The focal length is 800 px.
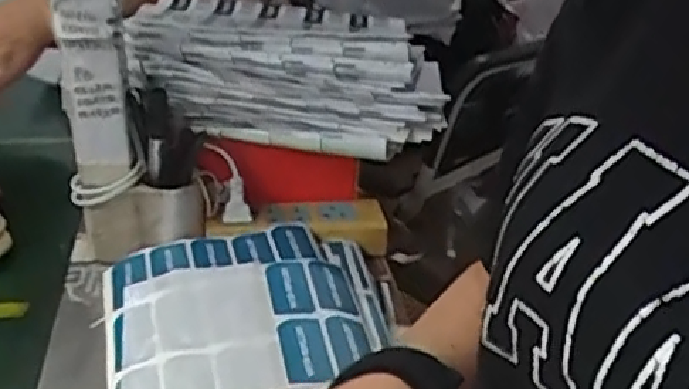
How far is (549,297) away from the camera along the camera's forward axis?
0.23m

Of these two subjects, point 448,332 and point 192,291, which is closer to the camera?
point 448,332

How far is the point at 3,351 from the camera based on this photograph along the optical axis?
64.7 centimetres

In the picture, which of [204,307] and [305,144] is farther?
[305,144]

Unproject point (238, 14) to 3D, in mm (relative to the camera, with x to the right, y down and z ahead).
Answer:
(-99, -168, 749)

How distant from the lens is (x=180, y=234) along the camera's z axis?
0.65 metres

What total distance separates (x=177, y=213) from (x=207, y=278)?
0.07 metres

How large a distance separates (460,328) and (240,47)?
15.36 inches

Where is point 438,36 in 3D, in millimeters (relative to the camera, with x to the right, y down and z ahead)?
(140, -235, 1198)

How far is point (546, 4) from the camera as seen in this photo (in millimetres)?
2274

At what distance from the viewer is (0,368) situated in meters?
0.64

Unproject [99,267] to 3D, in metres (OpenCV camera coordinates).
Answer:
(-0.205, 0.061, 0.664)

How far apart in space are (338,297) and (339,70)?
0.618 ft

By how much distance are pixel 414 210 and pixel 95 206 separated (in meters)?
0.64

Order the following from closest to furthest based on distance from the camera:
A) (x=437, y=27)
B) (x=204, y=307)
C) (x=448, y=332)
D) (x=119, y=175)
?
(x=448, y=332) < (x=204, y=307) < (x=119, y=175) < (x=437, y=27)

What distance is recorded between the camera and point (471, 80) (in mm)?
1074

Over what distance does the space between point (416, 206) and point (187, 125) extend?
0.59m

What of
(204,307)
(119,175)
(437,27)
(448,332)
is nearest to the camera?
(448,332)

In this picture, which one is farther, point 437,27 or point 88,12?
point 437,27

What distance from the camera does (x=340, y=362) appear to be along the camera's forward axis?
1.697 ft

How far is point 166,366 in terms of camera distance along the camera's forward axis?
50.9 cm

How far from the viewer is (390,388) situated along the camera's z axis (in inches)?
12.16

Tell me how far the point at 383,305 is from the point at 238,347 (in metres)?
0.13
